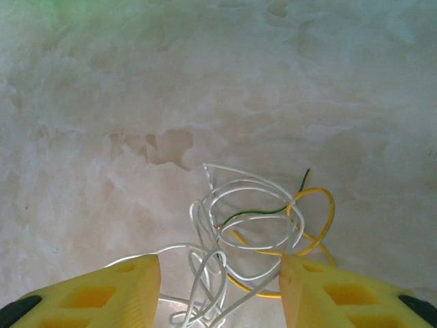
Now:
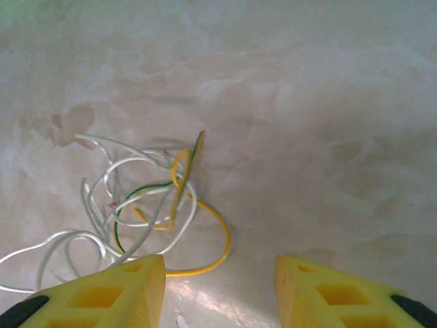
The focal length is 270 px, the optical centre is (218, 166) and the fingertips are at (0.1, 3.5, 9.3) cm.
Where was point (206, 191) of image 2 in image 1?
[310, 223]
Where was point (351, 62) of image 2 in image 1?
out of view
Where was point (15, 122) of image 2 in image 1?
[105, 136]
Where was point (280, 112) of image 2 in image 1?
[389, 161]
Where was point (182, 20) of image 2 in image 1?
[291, 68]
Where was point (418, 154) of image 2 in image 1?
out of view
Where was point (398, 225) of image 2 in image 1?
out of view
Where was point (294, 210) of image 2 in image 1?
[400, 250]
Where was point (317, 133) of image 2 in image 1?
[427, 184]
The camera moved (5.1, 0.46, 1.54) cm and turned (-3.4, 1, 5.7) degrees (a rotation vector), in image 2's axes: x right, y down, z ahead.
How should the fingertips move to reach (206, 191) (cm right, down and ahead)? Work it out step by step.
In image 1: (310, 223)
Lens distortion: small
With the camera's turn undone = (310, 223) rotated by (3.4, -1, -5.7) degrees = (308, 197)
Shift in x = 308 - 206 = 102 px
Pixels from centre = 308 - 218 = 90 px
Depth = (focal length * move right - pixels from centre * move ahead) / shift = (270 * 5.1 - 90 * 1.54) / 102 = (1377 - 138.6) / 102 = 1238.4 / 102 = 12.1 cm
Right of the camera = (x - centre x) * depth / focal length = (206 - 218) * 12.1 / 270 = -0.5 cm
Down from the camera = (y - centre y) * depth / focal length = (191 - 166) * 12.1 / 270 = 1.1 cm
Offset = (right, down, depth) - fingertips = (-0.5, 1.1, 12.1) - (0.1, 3.5, 9.3) = (-0.6, -2.4, 2.8) cm
Between the fingers? no
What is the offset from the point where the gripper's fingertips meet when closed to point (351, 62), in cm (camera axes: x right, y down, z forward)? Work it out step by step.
In image 1: out of view, so can't triangulate
Estimated depth: about 10.0 cm
Right of the camera = (x - centre x) * depth / focal length = (351 - 218) * 10.0 / 270 = 4.9 cm
Down from the camera = (y - centre y) * depth / focal length = (62 - 166) * 10.0 / 270 = -3.9 cm
Offset = (right, down, depth) - fingertips = (4.9, -3.9, 10.0) - (0.1, 3.5, 9.3) = (4.8, -7.4, 0.7) cm
Between the fingers? no
